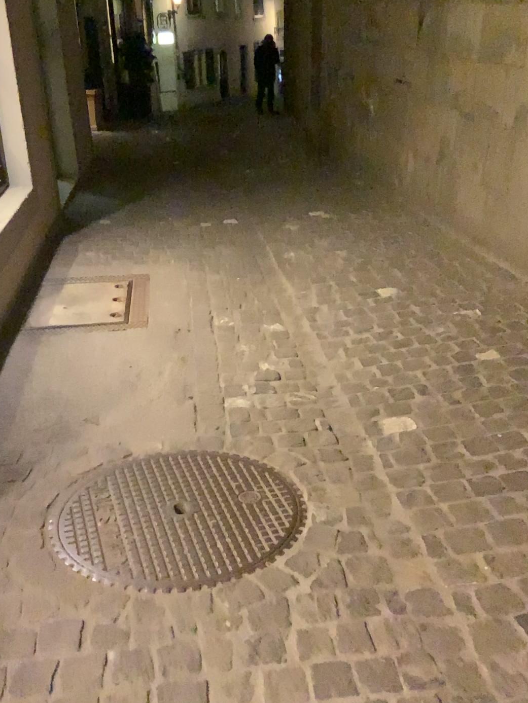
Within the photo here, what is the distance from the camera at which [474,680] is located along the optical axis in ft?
5.59

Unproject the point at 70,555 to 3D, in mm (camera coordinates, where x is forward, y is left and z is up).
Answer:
(2140, 510, -540)

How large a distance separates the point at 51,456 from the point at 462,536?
4.35ft

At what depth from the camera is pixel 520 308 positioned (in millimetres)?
3688

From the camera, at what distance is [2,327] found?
3.51 m

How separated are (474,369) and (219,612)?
1.61 m

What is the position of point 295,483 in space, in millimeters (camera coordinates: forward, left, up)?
(2458, -96, -403)

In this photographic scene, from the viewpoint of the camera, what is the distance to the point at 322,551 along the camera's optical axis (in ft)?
7.02

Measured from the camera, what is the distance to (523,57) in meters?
4.01

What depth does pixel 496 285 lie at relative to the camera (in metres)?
4.01

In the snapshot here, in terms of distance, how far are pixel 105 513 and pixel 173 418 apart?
610mm

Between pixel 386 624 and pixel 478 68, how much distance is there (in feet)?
11.9

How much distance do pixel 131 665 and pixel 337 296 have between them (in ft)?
8.27

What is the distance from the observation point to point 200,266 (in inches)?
178

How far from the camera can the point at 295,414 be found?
2.88 m

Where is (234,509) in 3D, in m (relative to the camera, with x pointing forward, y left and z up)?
(2.33, 0.08, -0.46)

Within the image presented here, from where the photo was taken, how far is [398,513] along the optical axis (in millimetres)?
2283

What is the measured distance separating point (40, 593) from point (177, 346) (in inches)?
63.9
